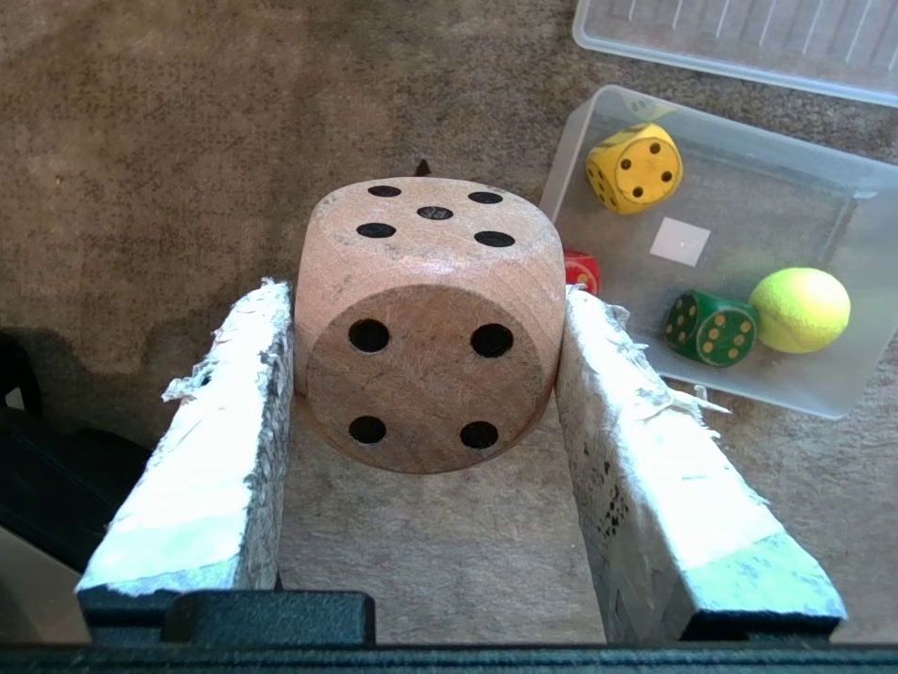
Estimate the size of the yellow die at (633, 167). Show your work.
Physical span ~ 5.6 cm
Edges: (616, 132), (653, 205)
Span in the image = sqrt((653 - 616)**2 + (205 - 132)**2) = 82 px
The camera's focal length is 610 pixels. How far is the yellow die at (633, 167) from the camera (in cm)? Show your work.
Distance from the camera = focal length * physical span / span in the image = 610 * 5.6 / 82 = 41.7 cm
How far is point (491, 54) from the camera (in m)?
0.44
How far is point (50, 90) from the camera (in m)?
0.46
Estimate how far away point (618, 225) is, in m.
0.48
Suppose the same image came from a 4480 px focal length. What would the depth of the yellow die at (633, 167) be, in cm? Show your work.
Distance from the camera = focal length * physical span / span in the image = 4480 * 5.6 / 82 = 306.0 cm
